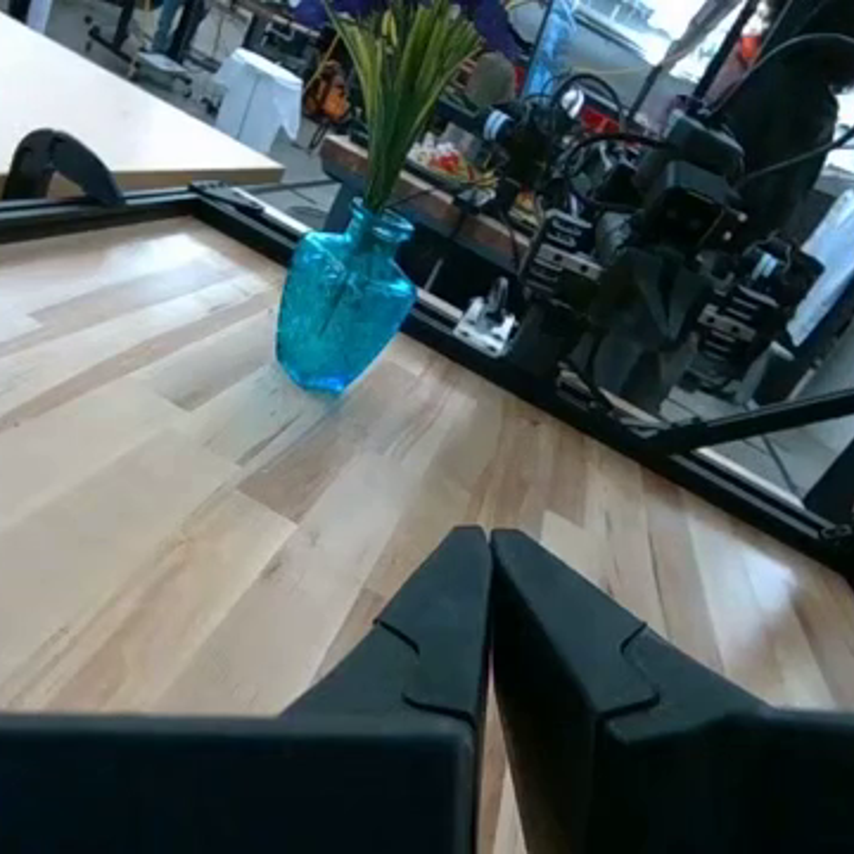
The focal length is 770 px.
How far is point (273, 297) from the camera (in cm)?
66.1
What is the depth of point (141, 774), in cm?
3.4
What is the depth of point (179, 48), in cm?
462.5
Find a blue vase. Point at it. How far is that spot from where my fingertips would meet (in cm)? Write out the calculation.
Where the fingertips would meet: pixel (496, 567), depth ≈ 11.0 cm
Blue vase: pixel (349, 288), depth ≈ 49.7 cm
Ahead = object depth - fingertip depth = 49.7 - 11.0 = 38.7 cm
Right of the fingertips ≈ -5.9 cm
Down from the fingertips ≈ -11.3 cm
Distance = sqrt(ahead^2 + right^2 + down^2) = sqrt(38.7^2 + (-5.9)^2 + (-11.3)^2) = 40.7 cm
